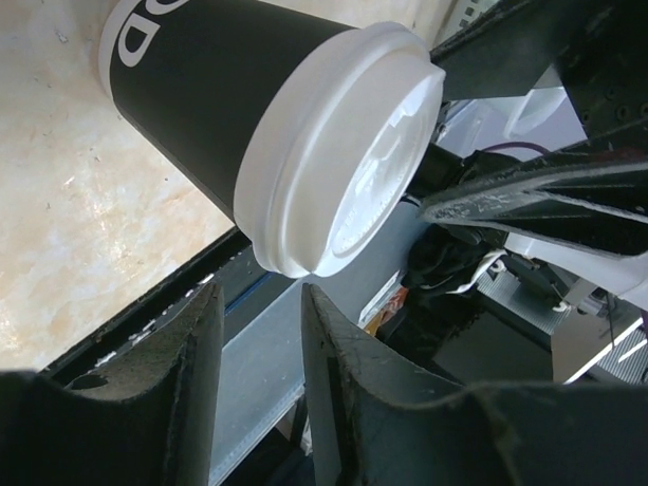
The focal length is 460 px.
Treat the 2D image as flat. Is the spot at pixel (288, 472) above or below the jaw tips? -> below
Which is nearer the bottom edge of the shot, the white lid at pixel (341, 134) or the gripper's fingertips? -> the gripper's fingertips
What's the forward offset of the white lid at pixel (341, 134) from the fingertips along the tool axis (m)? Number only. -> 0.012
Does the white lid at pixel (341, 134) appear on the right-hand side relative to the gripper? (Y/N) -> Y
